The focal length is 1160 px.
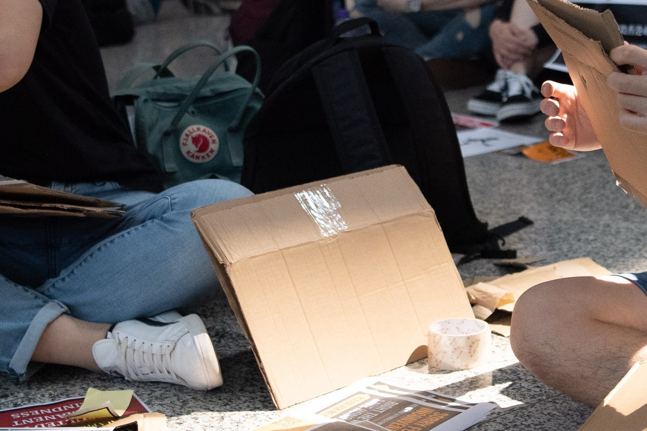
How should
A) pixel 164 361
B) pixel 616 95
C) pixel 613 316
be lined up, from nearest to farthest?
pixel 616 95
pixel 613 316
pixel 164 361

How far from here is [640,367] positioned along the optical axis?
1470 mm

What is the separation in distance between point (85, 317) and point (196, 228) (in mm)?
263

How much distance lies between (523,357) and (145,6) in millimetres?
4842

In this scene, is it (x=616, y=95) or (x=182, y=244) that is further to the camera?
(x=182, y=244)

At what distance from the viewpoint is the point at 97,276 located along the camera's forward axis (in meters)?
2.00

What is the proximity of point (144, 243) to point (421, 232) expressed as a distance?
0.48 metres

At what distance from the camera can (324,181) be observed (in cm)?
202

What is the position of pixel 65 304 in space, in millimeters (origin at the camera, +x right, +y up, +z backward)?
(-438, -150, -2027)

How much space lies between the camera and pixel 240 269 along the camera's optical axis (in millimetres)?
1833

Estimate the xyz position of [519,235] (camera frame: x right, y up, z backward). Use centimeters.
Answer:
(45, -5, -266)

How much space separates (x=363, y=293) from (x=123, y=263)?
0.41 metres

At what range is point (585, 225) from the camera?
2.71m

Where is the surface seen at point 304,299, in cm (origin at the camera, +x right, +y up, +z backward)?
(-3, -13, -190)

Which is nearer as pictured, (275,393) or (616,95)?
(616,95)

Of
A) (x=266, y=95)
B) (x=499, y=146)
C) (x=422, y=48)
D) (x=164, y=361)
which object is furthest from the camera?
(x=422, y=48)

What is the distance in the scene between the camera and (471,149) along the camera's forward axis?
136 inches

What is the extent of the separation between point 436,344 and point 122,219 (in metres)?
0.60

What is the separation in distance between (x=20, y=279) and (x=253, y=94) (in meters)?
0.80

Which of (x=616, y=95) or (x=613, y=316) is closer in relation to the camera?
(x=616, y=95)

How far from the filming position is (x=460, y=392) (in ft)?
6.05

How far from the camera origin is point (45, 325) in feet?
6.39

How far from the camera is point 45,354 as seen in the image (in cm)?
198
